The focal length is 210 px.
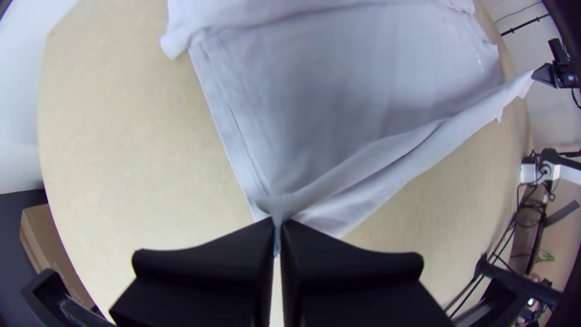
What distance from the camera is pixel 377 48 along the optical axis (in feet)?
0.603

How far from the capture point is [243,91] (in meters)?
0.168

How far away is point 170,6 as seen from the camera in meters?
0.160

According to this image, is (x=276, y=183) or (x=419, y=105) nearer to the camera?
(x=276, y=183)

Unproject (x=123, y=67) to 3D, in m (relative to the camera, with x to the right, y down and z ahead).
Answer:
(-0.164, -0.105, 0.159)

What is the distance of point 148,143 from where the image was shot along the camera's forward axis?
0.541 feet

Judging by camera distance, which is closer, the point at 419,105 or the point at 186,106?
the point at 186,106

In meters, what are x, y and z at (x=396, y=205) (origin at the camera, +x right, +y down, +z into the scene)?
(0.127, 0.042, 0.194)

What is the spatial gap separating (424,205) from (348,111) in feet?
0.483

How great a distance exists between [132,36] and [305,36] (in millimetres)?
194

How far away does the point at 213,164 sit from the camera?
0.566ft

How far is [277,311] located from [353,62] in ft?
0.873

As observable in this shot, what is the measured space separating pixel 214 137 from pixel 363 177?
130 mm

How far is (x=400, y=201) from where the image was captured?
7.66 inches

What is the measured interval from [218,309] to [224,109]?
0.161 metres

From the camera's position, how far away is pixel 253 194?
17.3cm

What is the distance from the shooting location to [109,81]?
15.7cm

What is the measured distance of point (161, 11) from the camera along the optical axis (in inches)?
6.41

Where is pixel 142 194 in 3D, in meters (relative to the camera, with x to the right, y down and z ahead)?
(-0.125, 0.026, 0.164)

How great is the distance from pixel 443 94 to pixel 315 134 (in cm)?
19.4
